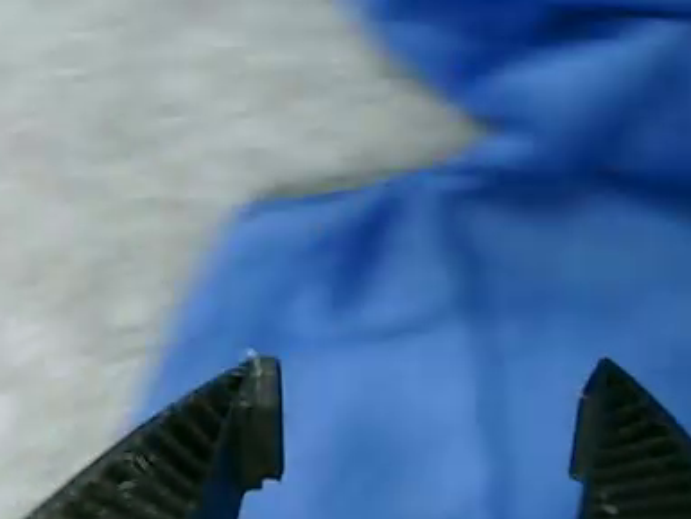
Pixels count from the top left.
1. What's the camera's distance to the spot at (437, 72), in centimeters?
16.4
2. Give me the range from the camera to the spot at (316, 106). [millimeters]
165
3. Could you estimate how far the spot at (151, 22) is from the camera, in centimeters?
16.2
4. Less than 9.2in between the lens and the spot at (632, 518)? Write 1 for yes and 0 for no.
1
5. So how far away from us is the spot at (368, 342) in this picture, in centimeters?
17.4
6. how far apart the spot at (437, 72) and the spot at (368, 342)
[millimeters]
57
